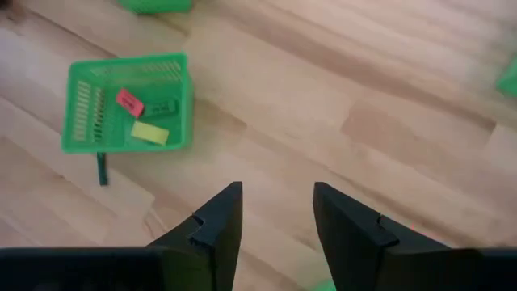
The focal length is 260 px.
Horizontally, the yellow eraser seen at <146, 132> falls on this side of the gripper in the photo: left
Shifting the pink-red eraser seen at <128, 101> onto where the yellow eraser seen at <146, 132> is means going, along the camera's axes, 29 mm to the right, 42 mm down and 8 mm back.
